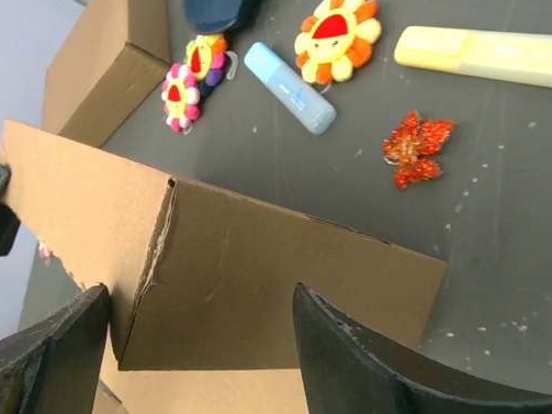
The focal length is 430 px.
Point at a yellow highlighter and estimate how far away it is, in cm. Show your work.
Position in the image: (488, 57)
Endpoints: (479, 76), (482, 31)
Apparent span = √((482 − 479)² + (76 − 31)²) = 45 px
Physical span ≈ 2.4 cm
Distance = focal length × physical span / apparent span = 430 × 2.4 / 45 = 22.9 cm
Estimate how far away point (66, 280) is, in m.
0.64
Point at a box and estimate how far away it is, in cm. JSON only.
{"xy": [280, 288], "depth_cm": 15.5}
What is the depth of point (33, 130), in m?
0.27
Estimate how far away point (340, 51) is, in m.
0.30
